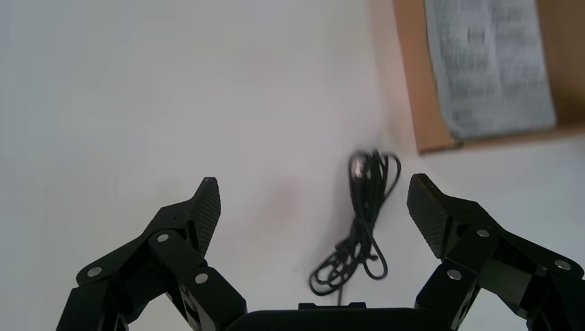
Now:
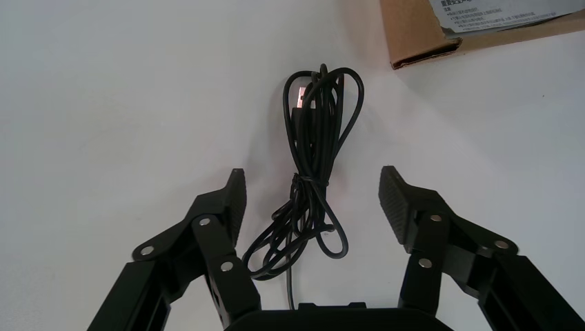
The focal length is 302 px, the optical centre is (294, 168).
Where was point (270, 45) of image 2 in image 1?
[341, 134]
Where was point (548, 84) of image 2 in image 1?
[532, 176]
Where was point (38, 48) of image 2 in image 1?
[212, 125]
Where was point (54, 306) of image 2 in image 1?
hidden
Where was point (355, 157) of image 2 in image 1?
[391, 213]
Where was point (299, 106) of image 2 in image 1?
[358, 176]
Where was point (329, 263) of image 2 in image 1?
[368, 289]
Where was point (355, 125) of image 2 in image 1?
[392, 190]
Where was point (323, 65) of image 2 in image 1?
[374, 149]
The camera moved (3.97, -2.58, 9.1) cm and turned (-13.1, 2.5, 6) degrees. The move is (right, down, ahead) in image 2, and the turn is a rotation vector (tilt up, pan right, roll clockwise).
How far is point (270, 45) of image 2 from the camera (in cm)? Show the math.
Match in image 1: (341, 134)
Lens distortion: small
Without the rotation = (341, 134) rotated by (13.1, -2.5, -6) degrees = (322, 57)
Disparity in x = 322 - 270 = 52 px
Pixels from centre = 322 - 294 = 28 px
Depth = (focal length * move right - pixels from centre * move ahead) / disparity = (302 * 3.97 - 28 * 9.1) / 52 = (1198.94 - 254.8) / 52 = 944.14 / 52 = 18.2 cm
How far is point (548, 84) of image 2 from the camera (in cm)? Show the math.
Match in image 1: (532, 176)
Lens distortion: small
Without the rotation = (532, 176) rotated by (13.1, -2.5, -6) degrees = (514, 83)
Disparity in x = 514 - 548 = -34 px
Pixels from centre = 514 - 294 = 220 px
Depth = (focal length * move right - pixels from centre * move ahead) / disparity = (302 * 3.97 - 220 * 9.1) / (-34) = (1198.94 - 2002) / (-34) = -803.06 / (-34) = 23.6 cm
